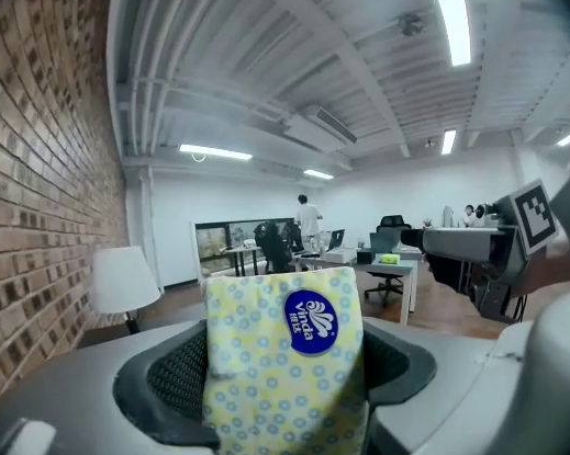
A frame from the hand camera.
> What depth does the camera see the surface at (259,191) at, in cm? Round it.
456 centimetres.
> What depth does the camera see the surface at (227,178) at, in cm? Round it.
390 centimetres.
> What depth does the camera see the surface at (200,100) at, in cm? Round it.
169 centimetres.
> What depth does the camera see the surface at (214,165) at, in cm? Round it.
304 centimetres.
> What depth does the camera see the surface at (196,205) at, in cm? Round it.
335 centimetres.
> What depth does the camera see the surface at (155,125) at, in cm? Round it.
153 centimetres.
